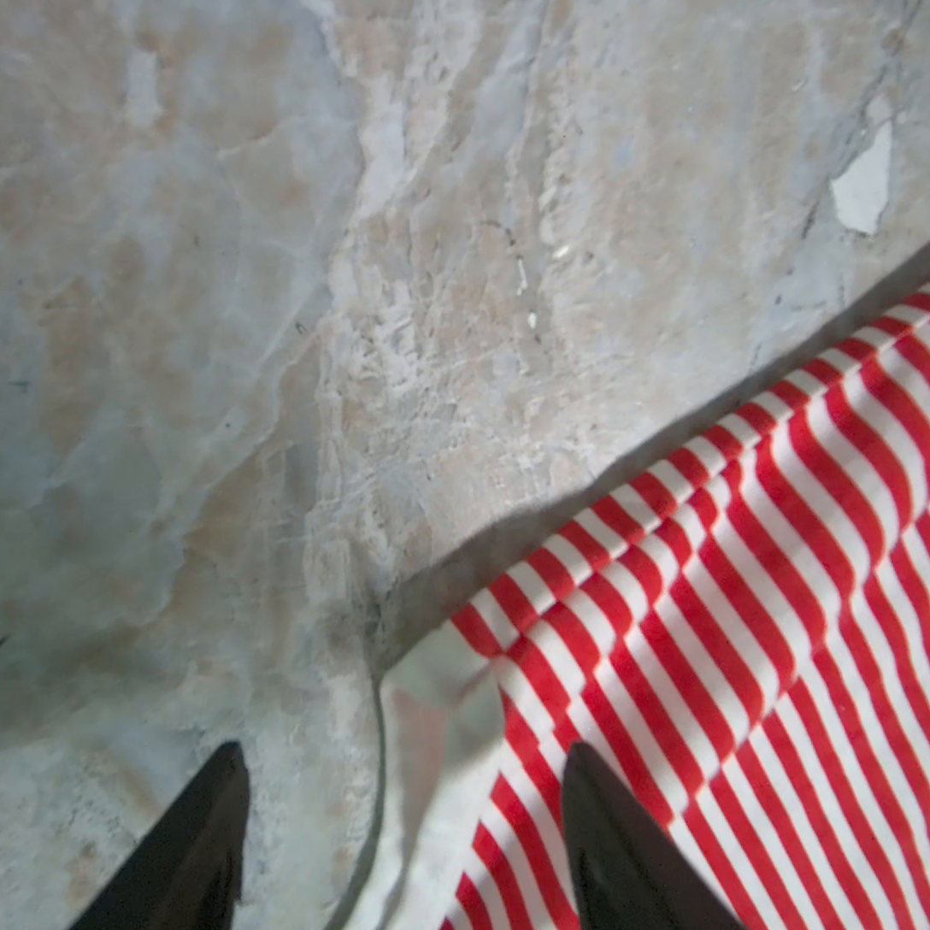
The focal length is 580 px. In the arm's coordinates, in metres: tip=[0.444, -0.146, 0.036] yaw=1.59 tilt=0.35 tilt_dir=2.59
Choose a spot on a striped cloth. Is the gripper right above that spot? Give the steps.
Striped cloth: at (881, 633)
Where the gripper would land: (385, 669)
Gap right in the image ~ 0.128 m
Gap up in the image ~ -0.006 m (as if seen from straight overhead; perspective puts the point's pixel above the landing spot)
Image right, in the arm's axes = (cos(yaw), sin(yaw)) = (cos(1.59), sin(1.59)) = (-0.019, 1.000)
Image up, in the arm's axes = (-sin(yaw), cos(yaw)) = (-1.000, -0.019)
Move = gap right * image right + gap up * image up = 0.128 * (-0.019, 1.000) + (-0.006) * (-1.000, -0.019) = (0.004, 0.128) m
Goal = tip + move = (0.444, -0.146) + (0.004, 0.128) = (0.448, -0.018) m
Length of the move = sqrt(0.004**2 + 0.128**2) = 0.128 m
Lined up (within 0.02 m)? 0.128 >= 0.02, so no
